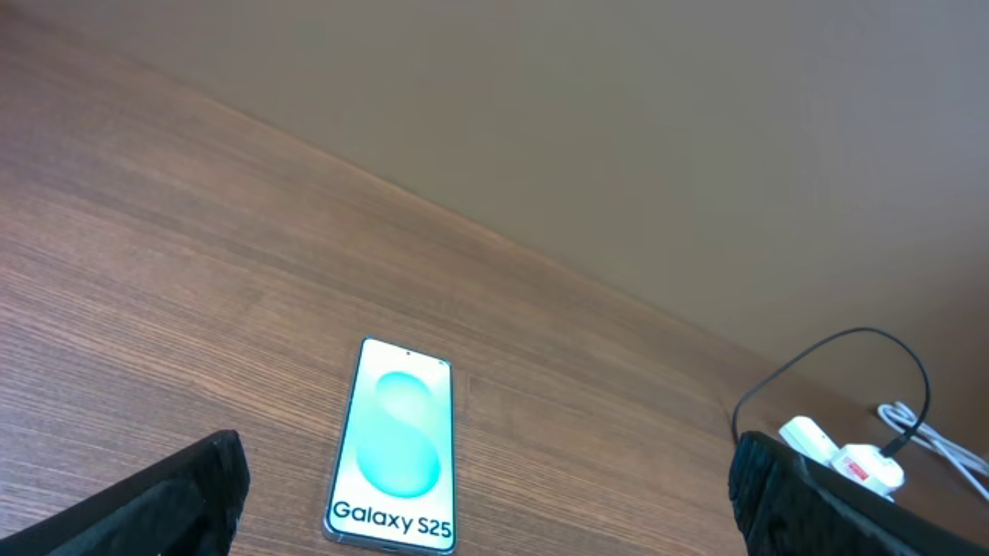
[request] To have my jaws aim straight at the phone seen at 393,491, which way in my camera view: up or down? Tell me briefly.
[reply] In the gripper's camera frame, the direction toward the phone seen at 393,491 is down.
[request] Looking at this frame, should the TCP go left to align with the phone seen at 393,491? True or false?
[reply] true
[request] Tool tip moves 0.091m along its heading. Still short of the phone seen at 393,491 afterwards? True or false?
[reply] true
